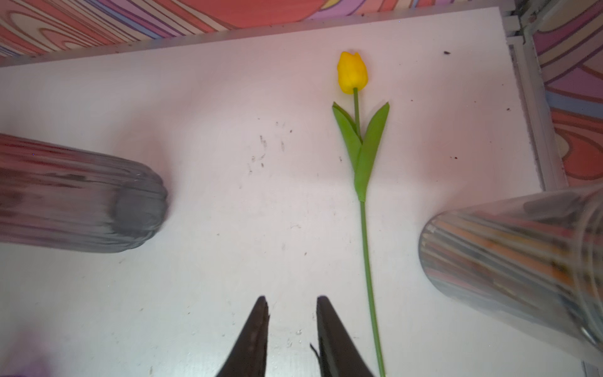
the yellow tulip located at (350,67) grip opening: 3.4 centimetres
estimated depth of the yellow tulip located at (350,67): 25.6 centimetres
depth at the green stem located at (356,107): 26.0 centimetres
